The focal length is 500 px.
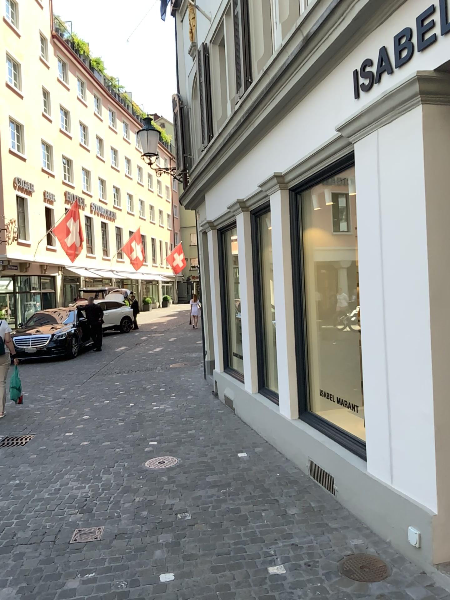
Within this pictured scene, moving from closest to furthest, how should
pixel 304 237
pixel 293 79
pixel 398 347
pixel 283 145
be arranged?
pixel 398 347 → pixel 293 79 → pixel 283 145 → pixel 304 237

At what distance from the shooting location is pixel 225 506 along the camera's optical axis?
378cm

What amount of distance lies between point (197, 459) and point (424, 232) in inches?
128

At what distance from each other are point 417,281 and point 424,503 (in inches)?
47.8

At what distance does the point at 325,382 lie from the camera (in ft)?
16.0

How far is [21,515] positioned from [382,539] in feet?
8.84

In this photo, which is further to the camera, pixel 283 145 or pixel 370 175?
pixel 283 145

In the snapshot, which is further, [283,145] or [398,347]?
[283,145]

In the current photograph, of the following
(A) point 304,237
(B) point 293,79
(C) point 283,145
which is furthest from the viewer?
(A) point 304,237

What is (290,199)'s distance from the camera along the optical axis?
475 centimetres

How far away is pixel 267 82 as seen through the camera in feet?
14.4

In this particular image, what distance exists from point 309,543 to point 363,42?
3.16 metres

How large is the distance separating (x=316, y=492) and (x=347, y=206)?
8.40 ft

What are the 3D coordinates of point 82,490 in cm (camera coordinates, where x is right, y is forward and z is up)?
(-124, 431, -165)

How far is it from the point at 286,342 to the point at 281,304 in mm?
365

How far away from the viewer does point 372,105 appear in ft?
9.73

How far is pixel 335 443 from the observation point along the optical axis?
3.86 metres

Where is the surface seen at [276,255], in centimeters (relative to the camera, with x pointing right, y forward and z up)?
(49, 486, 41)

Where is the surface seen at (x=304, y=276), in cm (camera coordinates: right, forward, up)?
(75, 480, 21)

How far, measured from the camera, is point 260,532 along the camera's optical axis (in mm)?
3342

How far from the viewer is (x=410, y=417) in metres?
2.85

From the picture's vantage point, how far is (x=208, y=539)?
130 inches

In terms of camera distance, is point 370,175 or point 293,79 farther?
point 293,79
